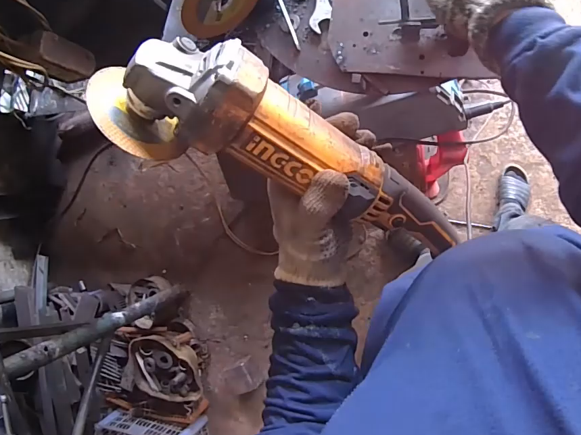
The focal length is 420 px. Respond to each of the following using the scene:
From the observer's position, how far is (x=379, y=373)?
0.990 ft

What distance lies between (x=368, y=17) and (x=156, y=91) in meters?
0.338

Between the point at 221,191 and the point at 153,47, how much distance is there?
3.951 ft

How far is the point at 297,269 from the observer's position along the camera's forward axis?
14.56 inches

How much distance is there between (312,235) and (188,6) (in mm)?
300

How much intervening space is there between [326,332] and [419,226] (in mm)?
136

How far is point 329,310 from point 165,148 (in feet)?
0.655

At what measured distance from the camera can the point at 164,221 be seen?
1529 millimetres

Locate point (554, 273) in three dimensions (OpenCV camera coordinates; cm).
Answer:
(19.4, 4.6, 26.6)

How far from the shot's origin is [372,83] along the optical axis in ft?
1.644

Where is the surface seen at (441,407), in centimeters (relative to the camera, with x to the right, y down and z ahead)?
(8.6, 12.2, 23.0)

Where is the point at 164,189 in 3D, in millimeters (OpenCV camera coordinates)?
(-486, -96, 1541)

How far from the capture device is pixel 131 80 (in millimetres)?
270

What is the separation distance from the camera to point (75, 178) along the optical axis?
5.530 feet

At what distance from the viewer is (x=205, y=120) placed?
0.277 meters

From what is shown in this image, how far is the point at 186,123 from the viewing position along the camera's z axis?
0.282m

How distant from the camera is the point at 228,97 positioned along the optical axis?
0.876ft
